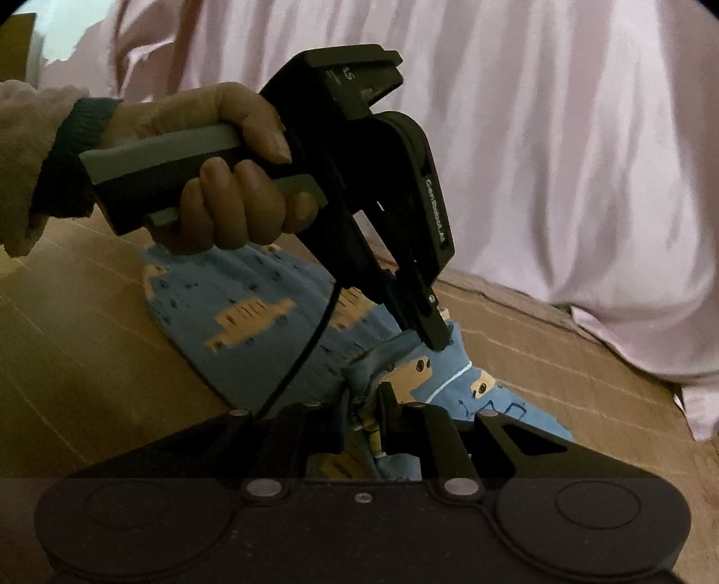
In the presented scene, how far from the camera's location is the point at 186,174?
12.4 centimetres

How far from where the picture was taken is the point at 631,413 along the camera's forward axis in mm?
309

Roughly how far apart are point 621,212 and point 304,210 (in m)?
0.439

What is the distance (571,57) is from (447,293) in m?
0.386

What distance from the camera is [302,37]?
378 mm

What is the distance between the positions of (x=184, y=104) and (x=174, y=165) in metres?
0.048

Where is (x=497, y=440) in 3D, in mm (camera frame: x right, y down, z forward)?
(31, 31, 70)

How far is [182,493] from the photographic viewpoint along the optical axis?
0.048 metres

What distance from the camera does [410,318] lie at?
0.688ft

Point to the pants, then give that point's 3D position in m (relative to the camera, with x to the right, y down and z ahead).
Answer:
(251, 323), at (-0.104, 0.012, 0.293)

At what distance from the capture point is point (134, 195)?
0.363ft

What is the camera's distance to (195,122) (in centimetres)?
13.5

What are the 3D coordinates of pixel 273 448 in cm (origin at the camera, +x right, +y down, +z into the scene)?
(-2.0, 3.0, 6.7)

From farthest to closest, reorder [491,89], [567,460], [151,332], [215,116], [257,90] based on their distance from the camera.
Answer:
[257,90] → [491,89] → [151,332] → [215,116] → [567,460]

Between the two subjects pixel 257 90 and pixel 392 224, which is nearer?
pixel 392 224

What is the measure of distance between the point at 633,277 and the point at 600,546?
488mm

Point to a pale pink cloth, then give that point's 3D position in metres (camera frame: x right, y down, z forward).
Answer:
[561,157], at (0.268, -0.209, 0.367)

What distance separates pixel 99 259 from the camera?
1.022 ft

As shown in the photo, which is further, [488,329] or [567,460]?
[488,329]
